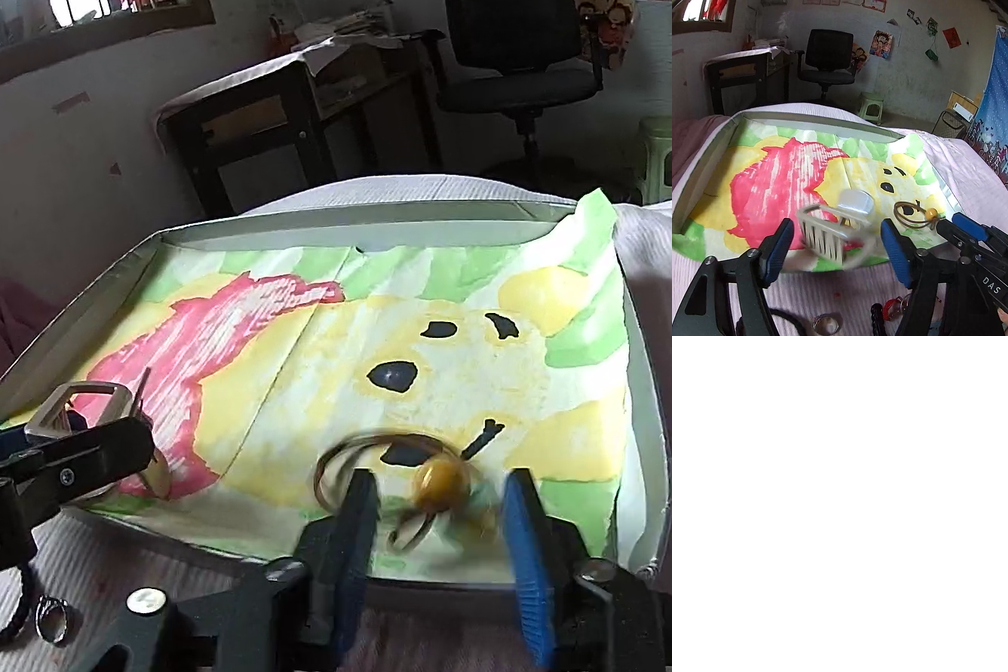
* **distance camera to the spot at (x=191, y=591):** 15.0cm
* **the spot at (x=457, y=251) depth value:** 29.6cm
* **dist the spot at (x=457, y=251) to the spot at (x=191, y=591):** 25.1cm
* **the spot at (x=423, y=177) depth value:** 43.5cm
